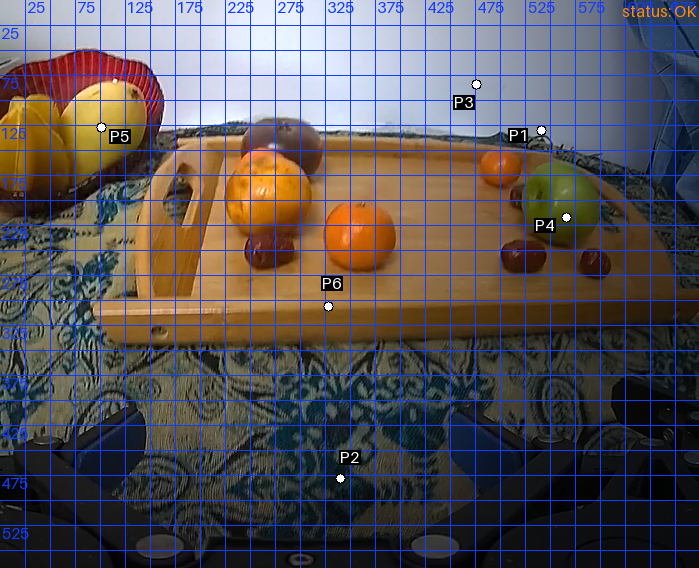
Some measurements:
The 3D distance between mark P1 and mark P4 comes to 44.7cm.
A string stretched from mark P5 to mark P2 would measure 33.0cm.
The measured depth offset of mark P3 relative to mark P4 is 32.1cm.
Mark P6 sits 21.9cm from the camera.
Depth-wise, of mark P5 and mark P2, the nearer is mark P2.
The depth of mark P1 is 67.0cm.
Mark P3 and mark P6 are 53.6cm apart.
